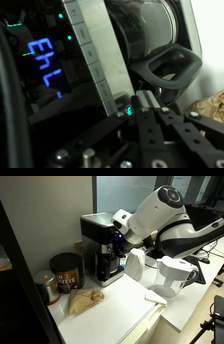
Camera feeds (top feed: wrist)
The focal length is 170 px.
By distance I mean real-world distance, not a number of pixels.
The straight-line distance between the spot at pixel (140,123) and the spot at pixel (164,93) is 10.1 cm.
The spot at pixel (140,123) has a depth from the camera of 10.7 cm.
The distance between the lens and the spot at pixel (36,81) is 11.3 cm.
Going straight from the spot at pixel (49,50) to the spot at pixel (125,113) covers 7.0 cm.
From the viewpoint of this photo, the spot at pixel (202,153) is 7.8 cm away.
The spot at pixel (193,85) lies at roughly 36.0 cm from the camera.
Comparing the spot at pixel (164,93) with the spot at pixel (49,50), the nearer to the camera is the spot at pixel (49,50).
